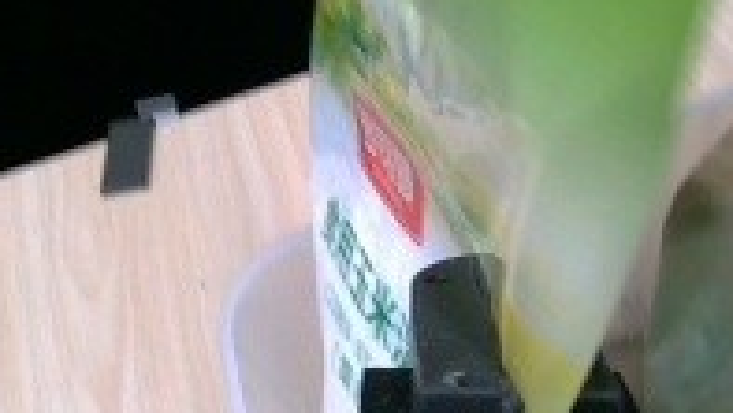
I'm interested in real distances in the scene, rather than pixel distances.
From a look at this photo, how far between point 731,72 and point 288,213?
19.7 centimetres

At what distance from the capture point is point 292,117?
0.38m

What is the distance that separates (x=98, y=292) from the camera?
331 millimetres

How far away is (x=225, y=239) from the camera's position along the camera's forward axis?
0.34 m

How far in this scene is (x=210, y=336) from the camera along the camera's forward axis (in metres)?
0.31

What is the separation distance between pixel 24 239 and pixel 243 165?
0.329 feet

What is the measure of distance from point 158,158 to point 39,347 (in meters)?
0.10

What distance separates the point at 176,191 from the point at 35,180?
0.07 metres

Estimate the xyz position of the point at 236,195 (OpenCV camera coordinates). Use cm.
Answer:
(-5.5, -0.4, 35.2)

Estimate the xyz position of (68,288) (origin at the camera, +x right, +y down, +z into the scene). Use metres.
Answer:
(-0.122, 0.034, 0.335)

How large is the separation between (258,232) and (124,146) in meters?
0.09

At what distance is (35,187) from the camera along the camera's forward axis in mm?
376

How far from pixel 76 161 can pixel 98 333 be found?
0.329ft

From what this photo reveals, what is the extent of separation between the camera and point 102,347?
12.32 inches

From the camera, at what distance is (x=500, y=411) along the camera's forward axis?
0.08 metres

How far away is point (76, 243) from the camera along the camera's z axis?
13.79 inches

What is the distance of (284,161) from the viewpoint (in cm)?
36.0

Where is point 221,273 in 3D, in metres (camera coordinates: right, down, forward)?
(-0.058, 0.027, 0.325)
